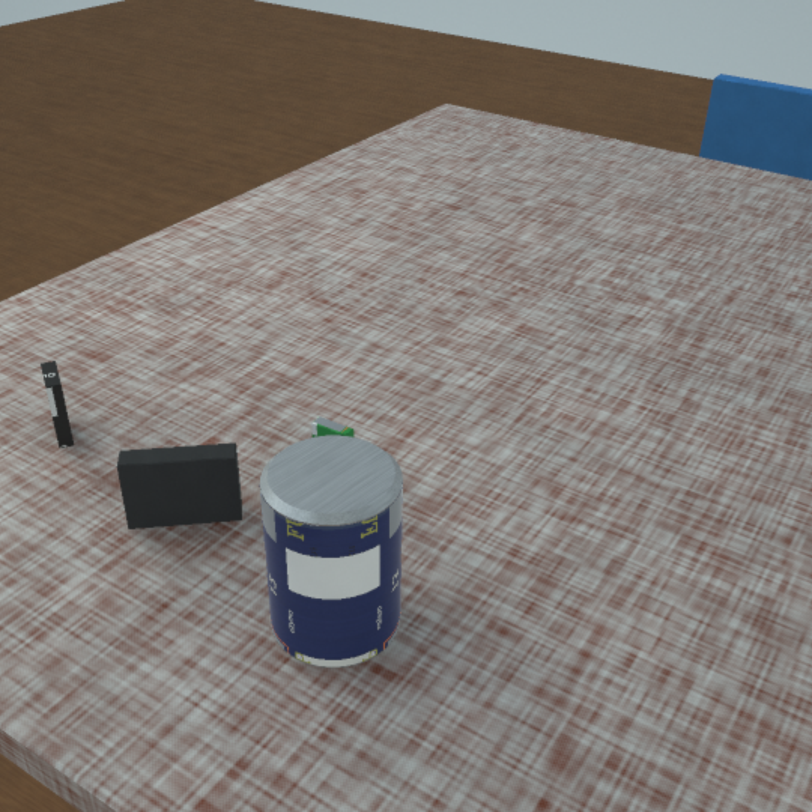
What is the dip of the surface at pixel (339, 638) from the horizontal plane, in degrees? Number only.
90
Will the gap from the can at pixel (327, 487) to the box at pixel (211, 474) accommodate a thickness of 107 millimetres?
No.
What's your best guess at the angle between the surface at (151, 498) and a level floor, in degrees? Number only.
90
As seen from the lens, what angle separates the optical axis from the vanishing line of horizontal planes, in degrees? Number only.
34
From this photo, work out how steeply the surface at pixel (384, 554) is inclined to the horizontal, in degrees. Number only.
90
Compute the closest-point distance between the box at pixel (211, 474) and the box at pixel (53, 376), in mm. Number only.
94
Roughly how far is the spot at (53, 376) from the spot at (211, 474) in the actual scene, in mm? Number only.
156
